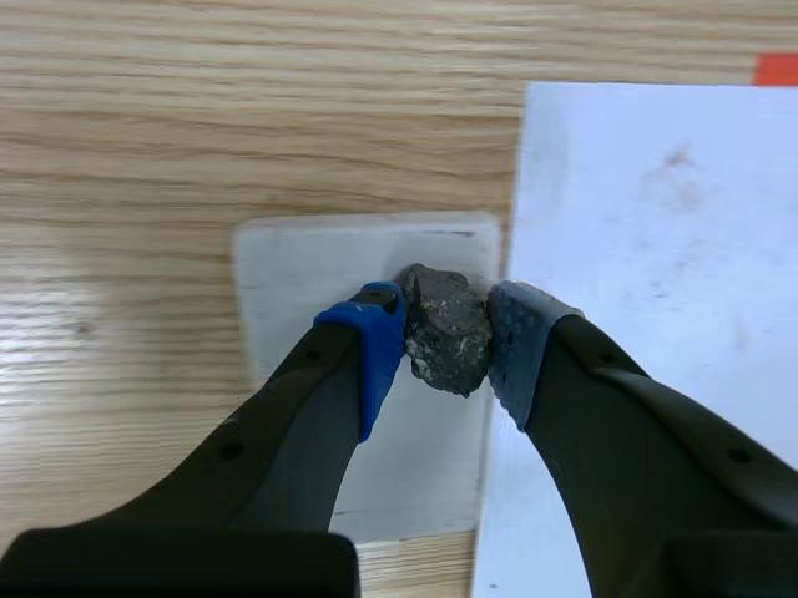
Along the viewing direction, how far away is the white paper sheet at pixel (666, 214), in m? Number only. 0.133
